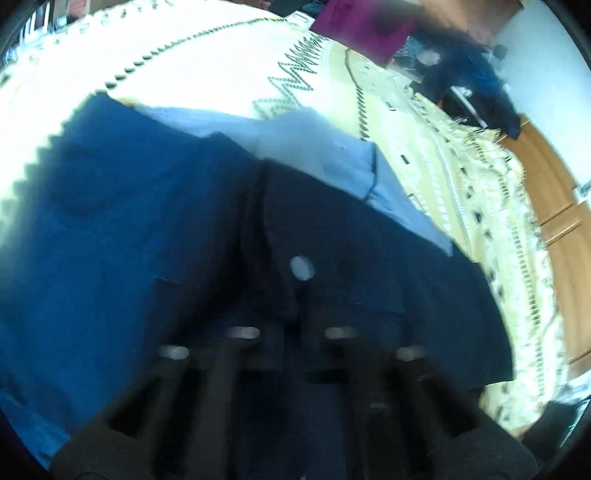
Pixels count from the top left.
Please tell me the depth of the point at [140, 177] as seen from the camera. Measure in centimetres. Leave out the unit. 12.8
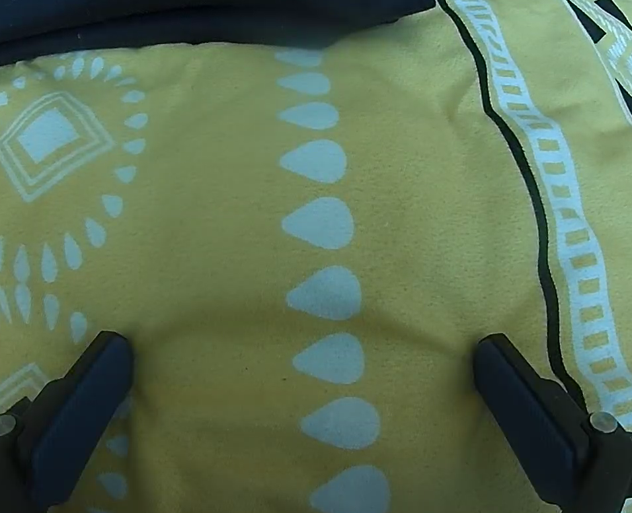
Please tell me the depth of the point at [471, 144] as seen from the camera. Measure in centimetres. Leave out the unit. 12.5
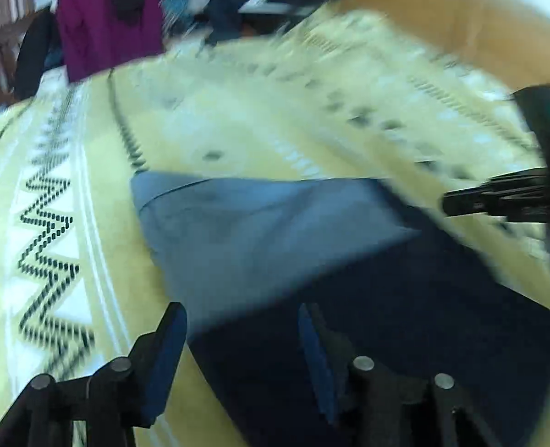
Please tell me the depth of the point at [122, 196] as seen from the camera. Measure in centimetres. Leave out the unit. 30.5
